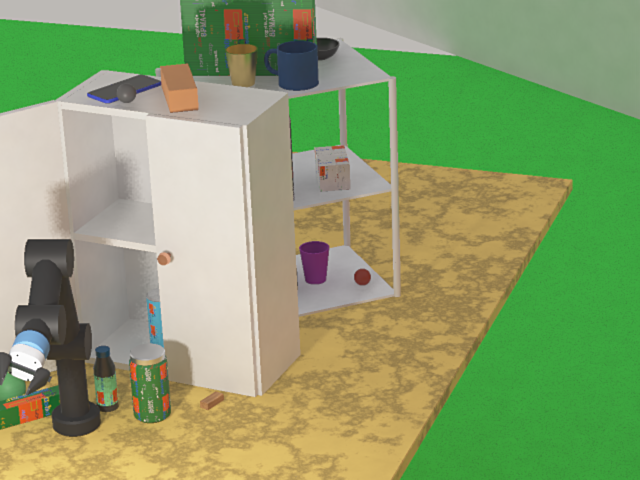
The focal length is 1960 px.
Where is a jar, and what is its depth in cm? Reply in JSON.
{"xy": [149, 383], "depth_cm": 394.0}
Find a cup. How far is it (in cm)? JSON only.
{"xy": [242, 64], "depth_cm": 420.4}
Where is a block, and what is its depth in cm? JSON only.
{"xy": [179, 88], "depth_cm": 389.3}
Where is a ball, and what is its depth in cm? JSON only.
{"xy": [126, 93], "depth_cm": 393.9}
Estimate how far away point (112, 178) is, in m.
4.226
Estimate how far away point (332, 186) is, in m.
4.358
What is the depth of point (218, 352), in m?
4.056
